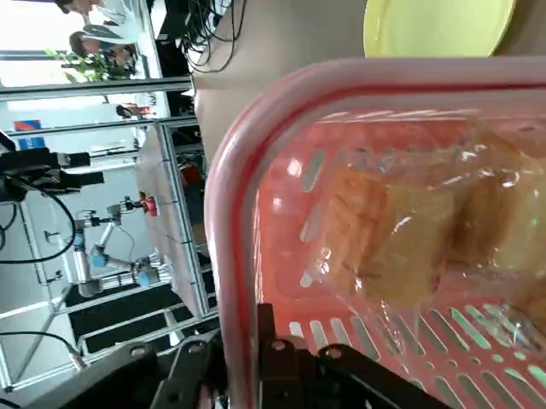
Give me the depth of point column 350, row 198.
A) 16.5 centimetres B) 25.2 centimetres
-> B) 25.2 centimetres
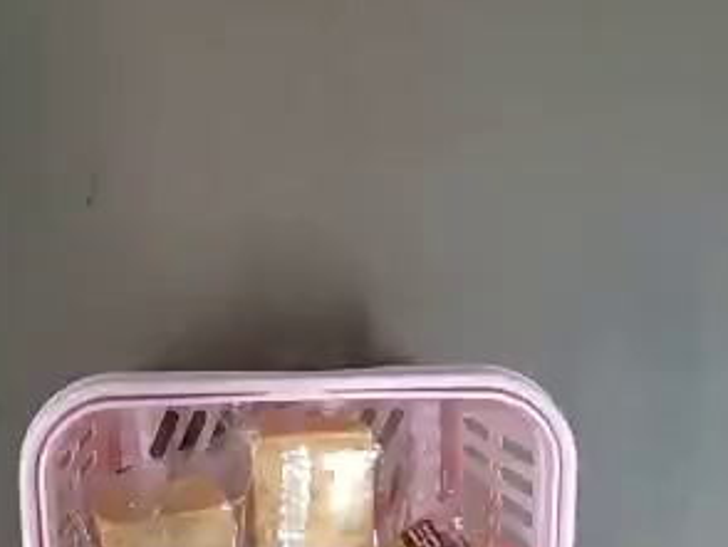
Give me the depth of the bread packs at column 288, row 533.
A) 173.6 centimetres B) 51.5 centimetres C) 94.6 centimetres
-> B) 51.5 centimetres
